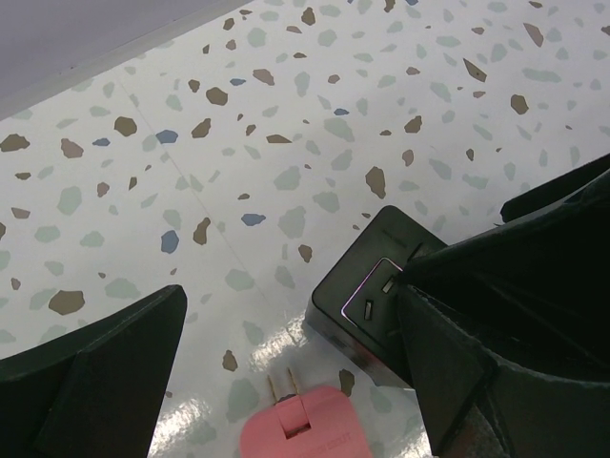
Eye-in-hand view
Camera view: the black cube socket located at [353, 307] left or right of the gripper?

right

What is the fingertip distance to the pink adapter located at [312, 425]?

~9.5 cm

